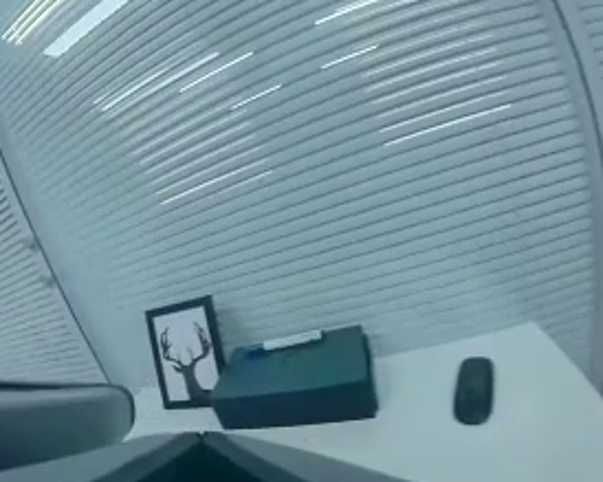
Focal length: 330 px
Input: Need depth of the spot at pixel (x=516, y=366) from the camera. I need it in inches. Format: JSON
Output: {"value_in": 17}
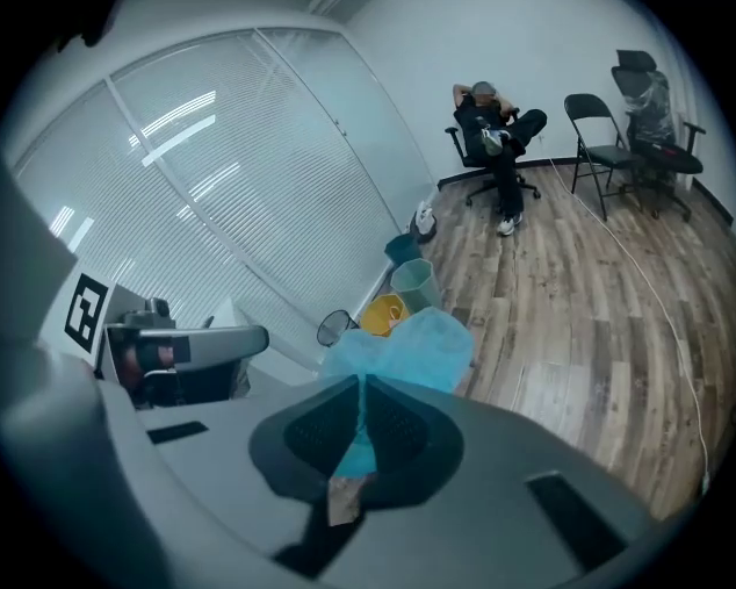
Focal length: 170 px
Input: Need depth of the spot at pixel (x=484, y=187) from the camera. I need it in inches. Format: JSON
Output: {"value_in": 51}
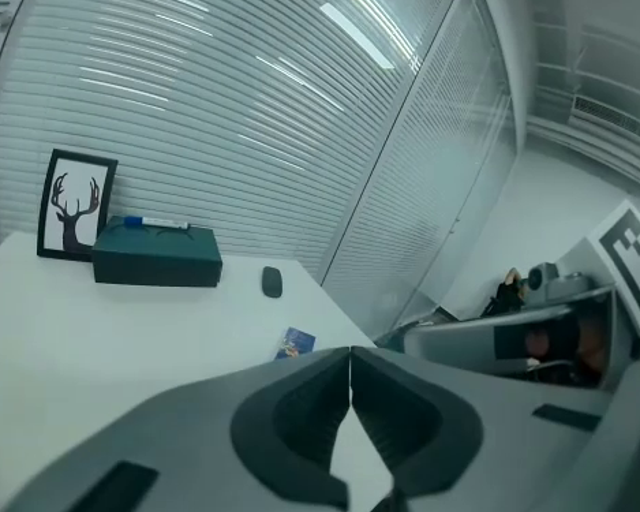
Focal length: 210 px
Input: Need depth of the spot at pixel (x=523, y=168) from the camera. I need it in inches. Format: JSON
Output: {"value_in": 66}
